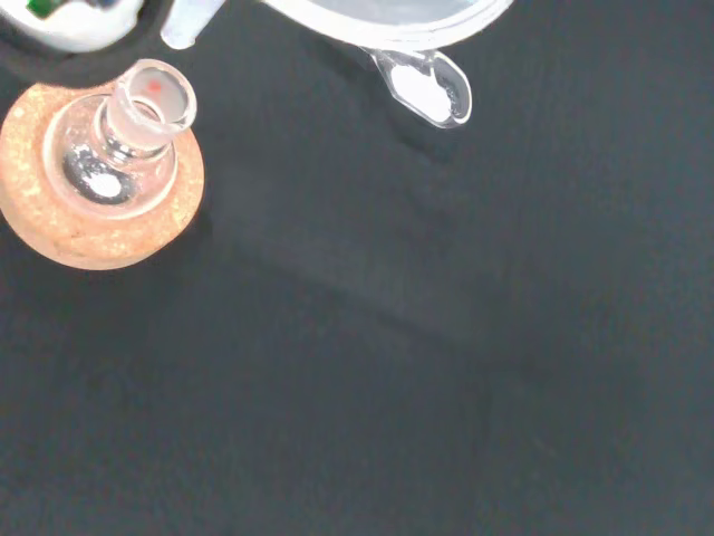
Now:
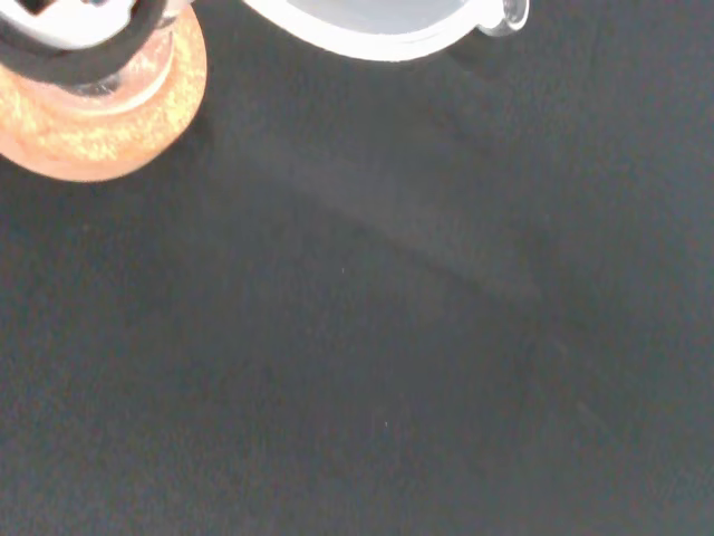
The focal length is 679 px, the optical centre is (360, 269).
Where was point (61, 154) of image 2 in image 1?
[88, 252]
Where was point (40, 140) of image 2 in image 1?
[71, 241]
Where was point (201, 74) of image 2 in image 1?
[199, 182]
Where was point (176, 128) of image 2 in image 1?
[180, 226]
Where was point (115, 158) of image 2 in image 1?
[131, 252]
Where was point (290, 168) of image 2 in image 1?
[274, 247]
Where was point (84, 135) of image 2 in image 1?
[106, 236]
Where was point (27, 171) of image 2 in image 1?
[57, 264]
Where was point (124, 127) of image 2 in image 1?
[138, 228]
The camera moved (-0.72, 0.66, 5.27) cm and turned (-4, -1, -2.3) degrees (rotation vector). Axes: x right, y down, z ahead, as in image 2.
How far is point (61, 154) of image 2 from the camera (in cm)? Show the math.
Same point in image 1: (88, 252)
Lens distortion: small
With the camera's turn undone = (88, 252) rotated by (4, 1, 2.3) degrees = (102, 194)
Disparity in x = 102 - 61 = 41 px
Pixels from centre = 102 - 360 = -258 px
Depth = (focal length * move right - pixels from centre * move ahead) / disparity = (679 * (-0.72) - (-258) * 5.27) / 41 = (-488.88 - (-1359.66)) / 41 = 870.78 / 41 = 21.2 cm
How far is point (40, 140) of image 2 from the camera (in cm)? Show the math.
Same point in image 1: (71, 241)
Lens distortion: small
With the camera's turn undone = (71, 241) rotated by (4, 1, 2.3) degrees = (86, 182)
Disparity in x = 86 - 40 = 46 px
Pixels from centre = 86 - 360 = -274 px
Depth = (focal length * move right - pixels from centre * move ahead) / disparity = (679 * (-0.72) - (-274) * 5.27) / 46 = (-488.88 - (-1443.98)) / 46 = 955.1 / 46 = 20.8 cm
